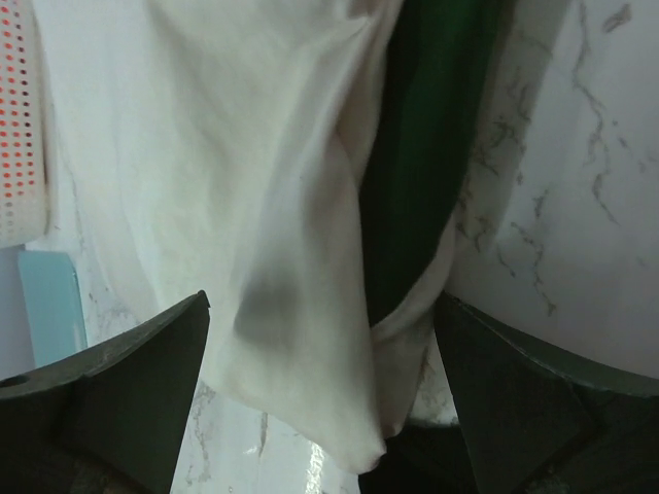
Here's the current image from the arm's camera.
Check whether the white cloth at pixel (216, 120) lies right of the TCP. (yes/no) no
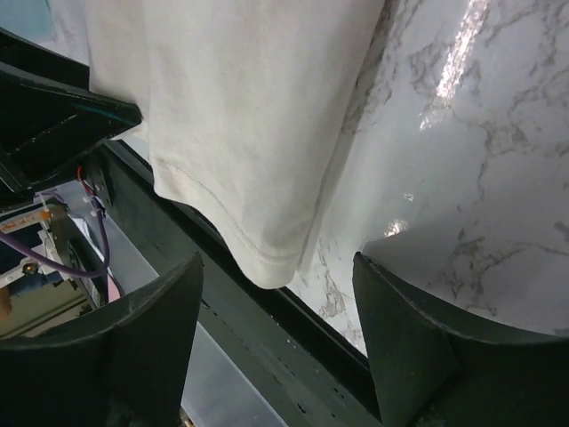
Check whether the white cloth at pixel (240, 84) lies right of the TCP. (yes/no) no
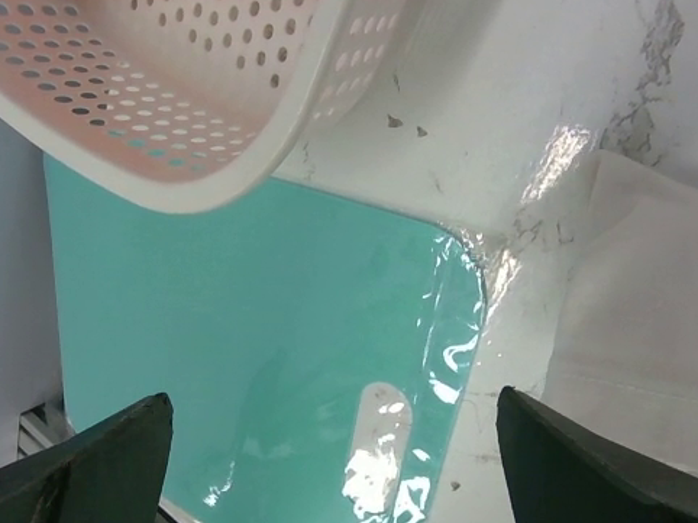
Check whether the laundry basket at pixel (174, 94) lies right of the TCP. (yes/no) no
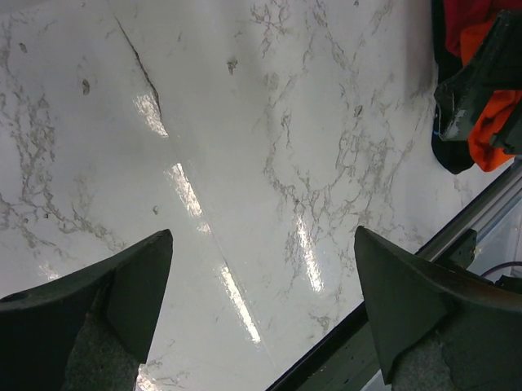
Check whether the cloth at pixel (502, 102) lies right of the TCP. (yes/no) yes
